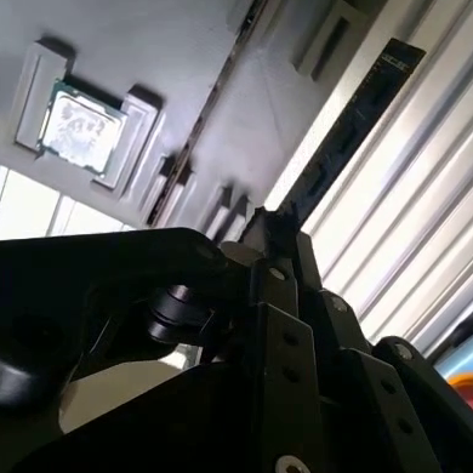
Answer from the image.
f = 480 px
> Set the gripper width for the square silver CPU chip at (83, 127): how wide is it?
36 millimeters
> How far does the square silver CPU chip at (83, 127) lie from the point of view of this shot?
242 millimeters
